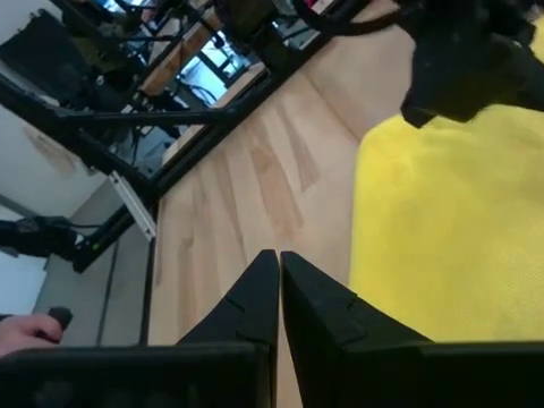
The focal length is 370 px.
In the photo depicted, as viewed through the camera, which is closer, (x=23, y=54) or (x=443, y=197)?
(x=443, y=197)

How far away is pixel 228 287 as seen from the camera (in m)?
0.442

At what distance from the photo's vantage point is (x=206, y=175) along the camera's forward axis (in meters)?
0.657

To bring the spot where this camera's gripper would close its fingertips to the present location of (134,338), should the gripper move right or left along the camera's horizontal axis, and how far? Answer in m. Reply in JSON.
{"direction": "left", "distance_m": 0.201}

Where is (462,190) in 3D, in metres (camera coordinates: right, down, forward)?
(0.156, -0.011, 0.311)

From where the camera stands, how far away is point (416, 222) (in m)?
0.323

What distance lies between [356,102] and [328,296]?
439 millimetres

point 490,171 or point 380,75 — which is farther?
point 380,75

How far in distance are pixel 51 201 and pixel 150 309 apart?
4092 millimetres

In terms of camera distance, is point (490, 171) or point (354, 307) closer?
point (354, 307)

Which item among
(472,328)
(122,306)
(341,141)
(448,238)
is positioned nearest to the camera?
(472,328)

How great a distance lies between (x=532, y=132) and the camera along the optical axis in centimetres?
29.9

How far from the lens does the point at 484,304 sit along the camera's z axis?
25.4cm

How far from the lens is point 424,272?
294 mm

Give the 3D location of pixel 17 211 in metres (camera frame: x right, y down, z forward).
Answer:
(-2.842, 0.082, 3.948)

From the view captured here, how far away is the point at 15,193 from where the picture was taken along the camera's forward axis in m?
3.807

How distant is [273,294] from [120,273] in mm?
2902

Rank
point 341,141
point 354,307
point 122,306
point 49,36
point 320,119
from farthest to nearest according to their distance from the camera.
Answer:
point 49,36, point 122,306, point 320,119, point 341,141, point 354,307

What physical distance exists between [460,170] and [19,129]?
13.387 feet

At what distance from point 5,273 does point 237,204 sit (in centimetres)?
398.5

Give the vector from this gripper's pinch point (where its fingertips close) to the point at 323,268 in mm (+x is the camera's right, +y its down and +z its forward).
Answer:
(45, 44, 252)

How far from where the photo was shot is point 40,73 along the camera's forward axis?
332.7 centimetres

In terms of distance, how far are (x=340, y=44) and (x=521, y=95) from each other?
40.2 centimetres

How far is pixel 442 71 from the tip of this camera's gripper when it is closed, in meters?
0.142

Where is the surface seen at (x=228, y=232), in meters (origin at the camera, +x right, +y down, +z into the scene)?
(-0.060, 0.040, 0.507)

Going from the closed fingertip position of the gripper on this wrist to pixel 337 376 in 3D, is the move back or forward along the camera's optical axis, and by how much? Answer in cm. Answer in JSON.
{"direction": "back", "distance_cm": 4.8}

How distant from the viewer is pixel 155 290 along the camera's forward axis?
551 millimetres
